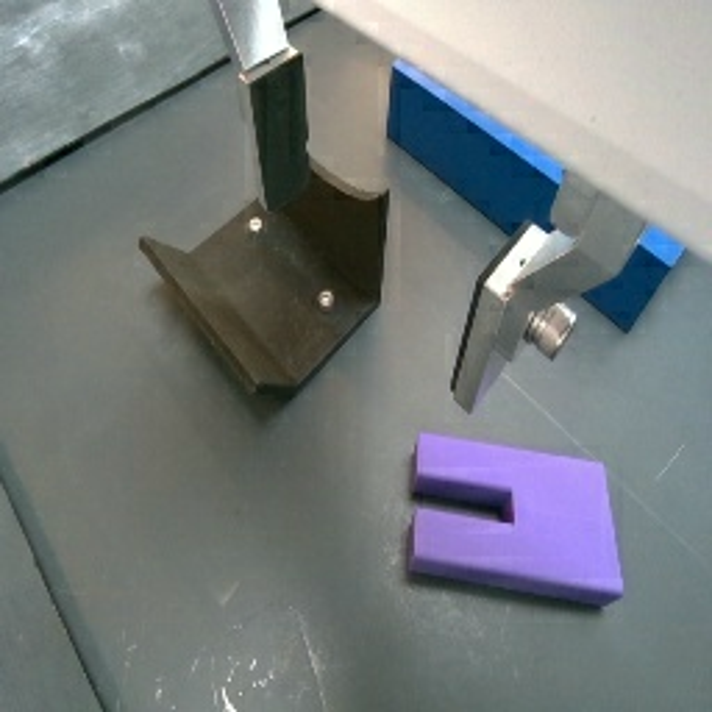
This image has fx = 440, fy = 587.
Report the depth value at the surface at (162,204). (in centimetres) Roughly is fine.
34
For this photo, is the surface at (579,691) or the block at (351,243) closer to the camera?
surface at (579,691)
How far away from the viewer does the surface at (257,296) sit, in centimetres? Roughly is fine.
30
